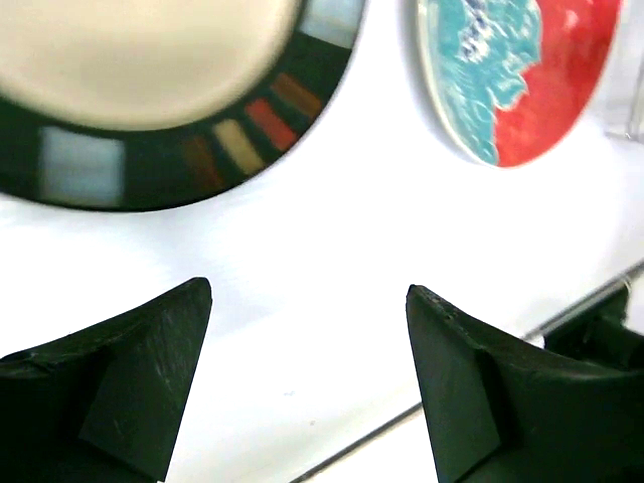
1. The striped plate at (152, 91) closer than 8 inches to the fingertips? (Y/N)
Y
